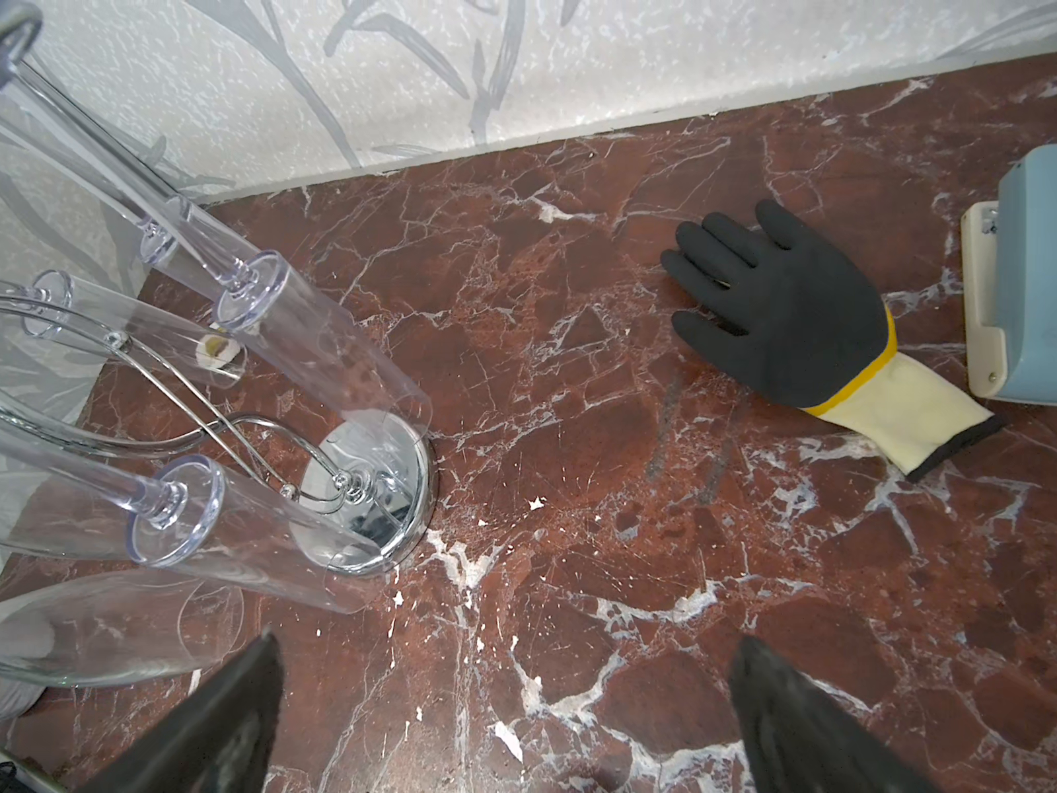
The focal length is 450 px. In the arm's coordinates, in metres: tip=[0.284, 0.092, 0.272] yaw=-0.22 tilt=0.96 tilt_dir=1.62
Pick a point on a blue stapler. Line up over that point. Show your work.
Blue stapler: pixel (1029, 235)
Going straight down, the gripper lands at: (624, 632)
Error right in the image ≈ 0.272 m
Error up in the image ≈ 0.204 m
Image right, in the arm's axes = (cos(yaw), sin(yaw)) = (cos(-0.22), sin(-0.22)) = (0.976, -0.218)
Image up, in the arm's axes = (-sin(yaw), cos(yaw)) = (0.218, 0.976)
Move = error right · image right + error up · image up = 0.272 · (0.976, -0.218) + 0.204 · (0.218, 0.976) = (0.310, 0.140) m
Target = tip + move = (0.284, 0.092) + (0.310, 0.140) = (0.594, 0.232) m
Length of the move = √(0.310² + 0.140²) = 0.340 m
Lined up before the move (within 0.02 m)? 0.340 ≥ 0.02, so no
